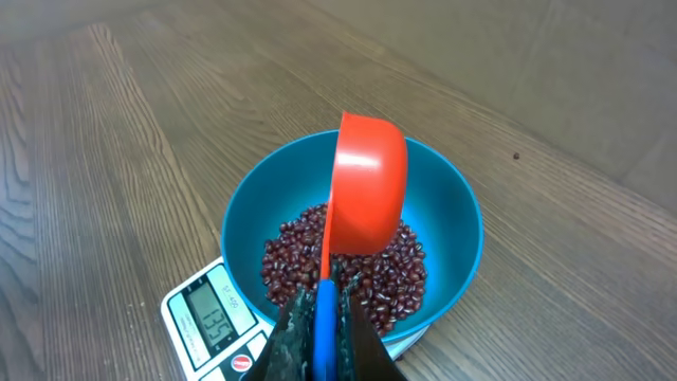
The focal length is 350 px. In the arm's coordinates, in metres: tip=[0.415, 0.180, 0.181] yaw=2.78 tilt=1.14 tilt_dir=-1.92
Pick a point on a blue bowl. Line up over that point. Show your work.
Blue bowl: at (282, 186)
Spot straight below the gripper: below the image
Error right in the image ≈ -0.048 m
Error up in the image ≈ 0.153 m
Image right, in the arm's axes = (cos(yaw), sin(yaw)) = (cos(2.78), sin(2.78)) = (-0.935, 0.354)
Image up, in the arm's axes = (-sin(yaw), cos(yaw)) = (-0.354, -0.935)
Move = error right * image right + error up * image up = -0.048 * (-0.935, 0.354) + 0.153 * (-0.354, -0.935) = (-0.009, -0.160) m
New position = tip + move = (0.415, 0.180) + (-0.009, -0.160) = (0.406, 0.020) m
Length of the move = sqrt((-0.009)^2 + (-0.160)^2) = 0.160 m
Already lined up (within 0.02 m)? 0.160 >= 0.02, so no
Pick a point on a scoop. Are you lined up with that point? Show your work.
Scoop: at (367, 188)
Spot straight below the gripper: below the image
Error right in the image ≈ 0.011 m
Error up in the image ≈ 0.049 m
Image right, in the arm's axes = (cos(yaw), sin(yaw)) = (cos(2.78), sin(2.78)) = (-0.935, 0.354)
Image up, in the arm's axes = (-sin(yaw), cos(yaw)) = (-0.354, -0.935)
Move = error right * image right + error up * image up = 0.011 * (-0.935, 0.354) + 0.049 * (-0.354, -0.935) = (-0.028, -0.042) m
New position = tip + move = (0.415, 0.180) + (-0.028, -0.042) = (0.387, 0.138) m
Length of the move = sqrt((-0.028)^2 + (-0.042)^2) = 0.050 m
Lined up (within 0.02 m)? 0.050 >= 0.02, so no
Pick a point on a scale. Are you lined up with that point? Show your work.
Scale: at (217, 329)
Spot straight below the gripper: below the image
Error right in the image ≈ -0.098 m
Error up in the image ≈ 0.056 m
Image right, in the arm's axes = (cos(yaw), sin(yaw)) = (cos(2.78), sin(2.78)) = (-0.935, 0.354)
Image up, in the arm's axes = (-sin(yaw), cos(yaw)) = (-0.354, -0.935)
Move = error right * image right + error up * image up = -0.098 * (-0.935, 0.354) + 0.056 * (-0.354, -0.935) = (0.072, -0.087) m
New position = tip + move = (0.415, 0.180) + (0.072, -0.087) = (0.487, 0.093) m
Length of the move = sqrt(0.072^2 + (-0.087)^2) = 0.113 m
Lined up (within 0.02 m)? 0.113 >= 0.02, so no
